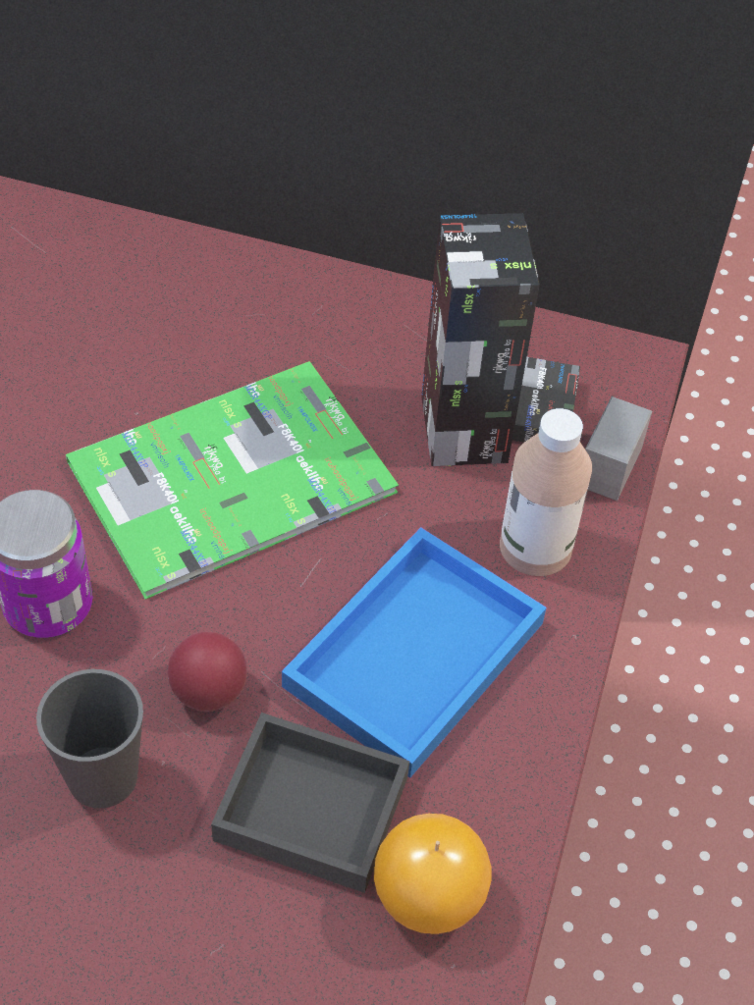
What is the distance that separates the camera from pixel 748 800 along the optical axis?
1861 millimetres

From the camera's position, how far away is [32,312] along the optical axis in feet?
4.451

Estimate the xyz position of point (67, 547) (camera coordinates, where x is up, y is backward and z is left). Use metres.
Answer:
(-0.031, -1.089, 0.217)

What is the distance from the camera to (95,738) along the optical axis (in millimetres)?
1088

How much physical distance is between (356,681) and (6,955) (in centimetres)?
30.8

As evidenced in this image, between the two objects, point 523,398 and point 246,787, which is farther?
point 523,398

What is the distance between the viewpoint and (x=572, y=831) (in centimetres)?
182.6

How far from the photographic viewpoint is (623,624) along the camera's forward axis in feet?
6.587

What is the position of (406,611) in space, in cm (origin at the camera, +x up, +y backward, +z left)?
(-8.3, -117.9, -2.3)

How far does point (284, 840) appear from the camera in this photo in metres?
1.061

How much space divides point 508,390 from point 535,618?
0.180m

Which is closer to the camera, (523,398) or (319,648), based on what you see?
(319,648)

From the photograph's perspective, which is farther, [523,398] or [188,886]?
[523,398]

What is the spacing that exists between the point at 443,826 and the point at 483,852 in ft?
0.103

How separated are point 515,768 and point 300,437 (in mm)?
335

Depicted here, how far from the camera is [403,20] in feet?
4.602

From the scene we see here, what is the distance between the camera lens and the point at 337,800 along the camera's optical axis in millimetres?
1081
